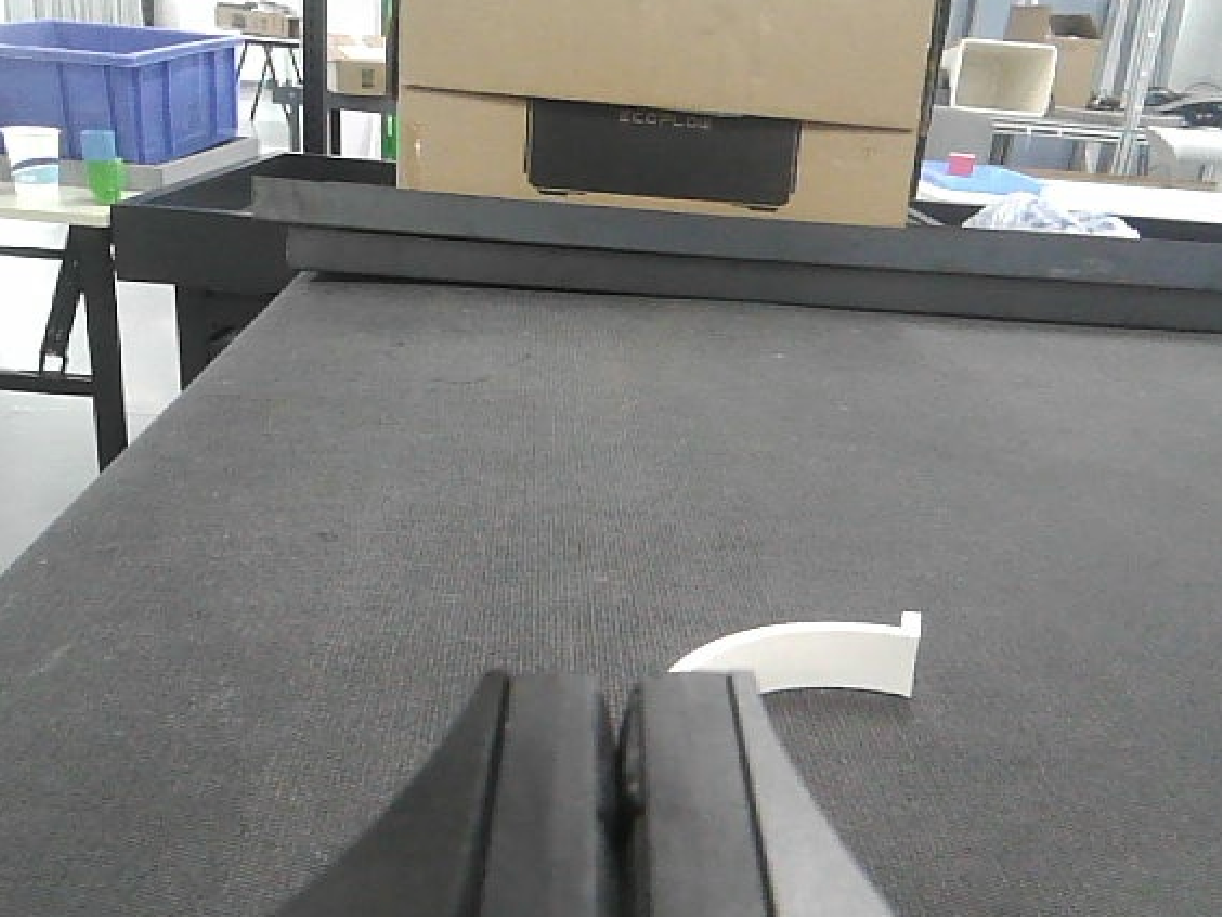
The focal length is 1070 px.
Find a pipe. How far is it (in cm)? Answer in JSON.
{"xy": [815, 655], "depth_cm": 40.5}
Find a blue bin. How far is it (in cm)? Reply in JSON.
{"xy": [81, 85], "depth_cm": 138.3}
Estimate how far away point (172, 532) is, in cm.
49.1
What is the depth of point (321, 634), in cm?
42.0
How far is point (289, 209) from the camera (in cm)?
90.8
